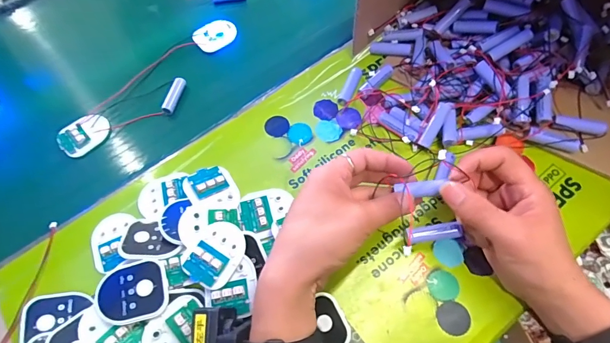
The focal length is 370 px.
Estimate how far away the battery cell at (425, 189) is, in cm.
32.6
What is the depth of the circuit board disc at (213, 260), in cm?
33.8
